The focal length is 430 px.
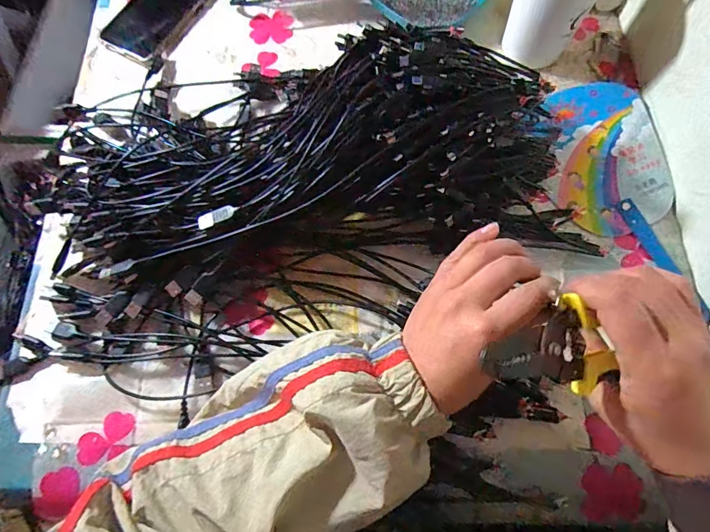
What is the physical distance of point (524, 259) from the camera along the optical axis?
0.303 m

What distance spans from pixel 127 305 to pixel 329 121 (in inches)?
9.36

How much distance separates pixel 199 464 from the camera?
302 mm

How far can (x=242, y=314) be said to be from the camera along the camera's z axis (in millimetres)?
393

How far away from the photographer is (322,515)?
0.294 meters

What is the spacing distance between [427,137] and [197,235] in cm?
21.0

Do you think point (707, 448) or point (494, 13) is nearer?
point (707, 448)

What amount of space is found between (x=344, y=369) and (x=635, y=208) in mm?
330

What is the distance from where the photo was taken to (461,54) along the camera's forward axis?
0.364 meters

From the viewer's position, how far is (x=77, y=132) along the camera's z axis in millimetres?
437

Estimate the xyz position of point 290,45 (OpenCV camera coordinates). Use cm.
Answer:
(-7.4, -25.3, 48.5)

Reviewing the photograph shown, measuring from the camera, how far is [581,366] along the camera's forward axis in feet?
0.825

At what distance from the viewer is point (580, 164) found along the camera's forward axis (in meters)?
0.429

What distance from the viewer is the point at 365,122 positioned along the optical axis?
0.344 meters

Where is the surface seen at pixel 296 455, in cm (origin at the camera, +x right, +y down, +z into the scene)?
(-3.8, 12.3, 28.5)

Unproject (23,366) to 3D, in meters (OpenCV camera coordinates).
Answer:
(-0.293, 0.089, 0.387)

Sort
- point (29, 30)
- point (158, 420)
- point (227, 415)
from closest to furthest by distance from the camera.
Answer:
point (227, 415), point (158, 420), point (29, 30)

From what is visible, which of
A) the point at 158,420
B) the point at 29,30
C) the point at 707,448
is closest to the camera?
the point at 707,448

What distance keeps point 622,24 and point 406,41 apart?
0.970ft

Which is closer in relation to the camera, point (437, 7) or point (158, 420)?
point (158, 420)

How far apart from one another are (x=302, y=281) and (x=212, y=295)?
0.264 feet

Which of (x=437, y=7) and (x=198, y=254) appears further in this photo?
(x=437, y=7)

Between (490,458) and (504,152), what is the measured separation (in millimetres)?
256
